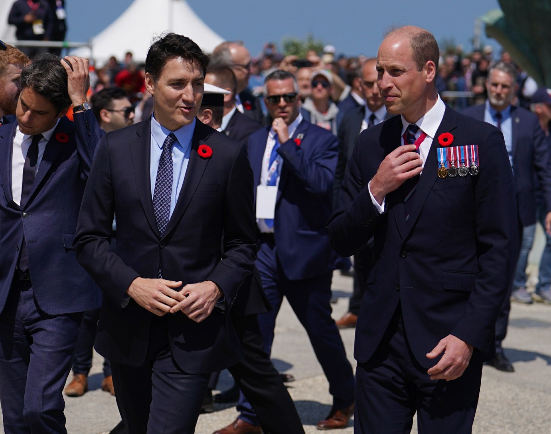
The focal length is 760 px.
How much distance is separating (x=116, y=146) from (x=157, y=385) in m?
1.02

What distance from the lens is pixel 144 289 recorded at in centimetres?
305

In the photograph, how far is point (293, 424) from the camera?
4156 mm

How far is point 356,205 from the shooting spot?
3098 mm

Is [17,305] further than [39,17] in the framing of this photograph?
No

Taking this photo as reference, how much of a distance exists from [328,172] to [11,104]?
2.09 meters

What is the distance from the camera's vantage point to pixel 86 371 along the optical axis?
5.82 metres

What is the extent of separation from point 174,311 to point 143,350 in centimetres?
27

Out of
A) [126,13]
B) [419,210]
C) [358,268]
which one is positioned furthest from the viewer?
[126,13]

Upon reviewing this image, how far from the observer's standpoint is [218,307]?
10.5 ft

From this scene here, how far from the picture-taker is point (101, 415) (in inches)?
208

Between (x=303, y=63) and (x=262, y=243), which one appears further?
(x=303, y=63)

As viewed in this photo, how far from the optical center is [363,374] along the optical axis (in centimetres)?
316

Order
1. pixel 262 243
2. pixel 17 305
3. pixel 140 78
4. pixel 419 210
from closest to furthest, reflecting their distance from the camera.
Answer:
pixel 419 210, pixel 17 305, pixel 262 243, pixel 140 78

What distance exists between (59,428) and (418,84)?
223 centimetres

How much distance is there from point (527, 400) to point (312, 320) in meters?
1.99

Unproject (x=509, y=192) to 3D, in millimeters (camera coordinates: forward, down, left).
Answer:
(2928, -92, -897)

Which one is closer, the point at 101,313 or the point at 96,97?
the point at 101,313

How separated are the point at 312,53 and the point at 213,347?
35.9 ft

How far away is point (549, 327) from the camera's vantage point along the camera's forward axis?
8289 millimetres

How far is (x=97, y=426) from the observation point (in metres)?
5.06

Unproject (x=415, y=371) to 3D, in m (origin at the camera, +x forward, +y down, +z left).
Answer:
(2.99, 0.61, -0.55)

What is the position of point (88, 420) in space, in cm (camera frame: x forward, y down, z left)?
(519, 138, 127)
